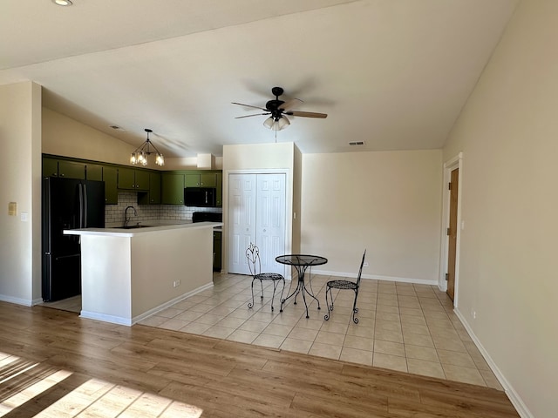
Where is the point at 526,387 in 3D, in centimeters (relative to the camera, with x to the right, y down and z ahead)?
(174, 126, 212)

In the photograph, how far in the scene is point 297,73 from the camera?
11.6ft

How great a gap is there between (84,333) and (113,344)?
1.74 ft

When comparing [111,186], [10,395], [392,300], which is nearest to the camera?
[10,395]

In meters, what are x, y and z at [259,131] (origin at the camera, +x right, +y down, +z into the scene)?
(-0.34, -1.35, 5.28)

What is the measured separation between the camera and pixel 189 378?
2.52 meters

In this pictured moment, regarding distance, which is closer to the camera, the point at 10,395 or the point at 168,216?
the point at 10,395

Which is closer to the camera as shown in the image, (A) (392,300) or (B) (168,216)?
(A) (392,300)

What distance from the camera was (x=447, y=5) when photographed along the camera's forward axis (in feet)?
8.40

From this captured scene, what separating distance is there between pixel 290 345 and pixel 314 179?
12.4 ft

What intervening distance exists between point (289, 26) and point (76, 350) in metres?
3.78

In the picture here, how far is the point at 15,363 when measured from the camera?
8.82 ft

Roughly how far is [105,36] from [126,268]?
2.58 metres

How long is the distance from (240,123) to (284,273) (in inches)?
114

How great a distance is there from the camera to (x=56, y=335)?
3254 mm

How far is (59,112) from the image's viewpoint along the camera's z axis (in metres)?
5.17

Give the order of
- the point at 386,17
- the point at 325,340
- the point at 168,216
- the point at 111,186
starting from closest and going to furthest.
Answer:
the point at 386,17 → the point at 325,340 → the point at 111,186 → the point at 168,216

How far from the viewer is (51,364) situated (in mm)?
2689

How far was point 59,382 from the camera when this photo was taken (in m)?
2.43

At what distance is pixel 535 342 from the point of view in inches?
79.5

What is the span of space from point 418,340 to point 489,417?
3.89ft

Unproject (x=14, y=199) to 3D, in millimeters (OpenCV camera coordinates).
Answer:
(-3739, -129, 4254)

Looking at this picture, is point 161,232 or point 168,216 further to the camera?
point 168,216
